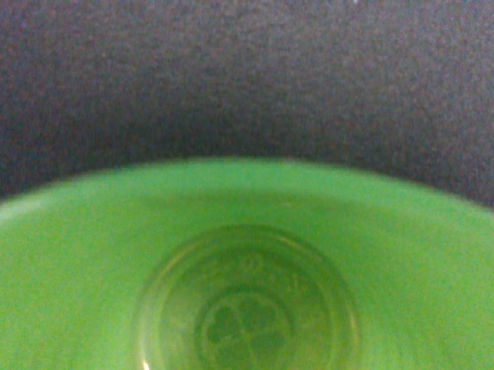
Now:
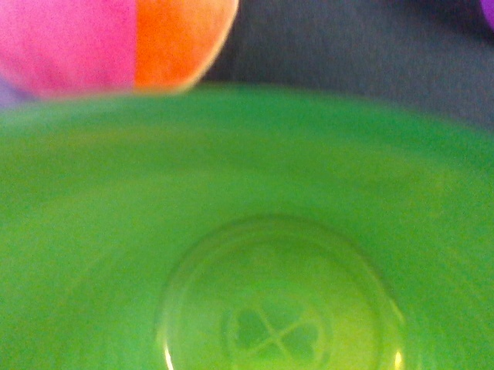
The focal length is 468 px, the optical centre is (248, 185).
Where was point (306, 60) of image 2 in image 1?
out of view
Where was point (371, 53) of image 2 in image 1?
out of view
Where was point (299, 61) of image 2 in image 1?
out of view
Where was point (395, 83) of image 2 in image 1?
out of view
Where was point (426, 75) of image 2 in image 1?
out of view
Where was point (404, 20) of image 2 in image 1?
out of view
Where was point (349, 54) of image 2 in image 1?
out of view
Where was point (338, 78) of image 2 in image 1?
out of view
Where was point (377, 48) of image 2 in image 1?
out of view
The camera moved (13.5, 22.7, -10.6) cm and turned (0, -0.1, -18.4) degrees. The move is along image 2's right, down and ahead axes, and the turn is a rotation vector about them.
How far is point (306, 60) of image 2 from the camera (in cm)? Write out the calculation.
Same point in image 1: out of view, so can't triangulate
Estimated depth ≈ 21.5 cm
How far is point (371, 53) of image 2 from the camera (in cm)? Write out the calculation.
Same point in image 1: out of view, so can't triangulate
Estimated depth ≈ 21.4 cm
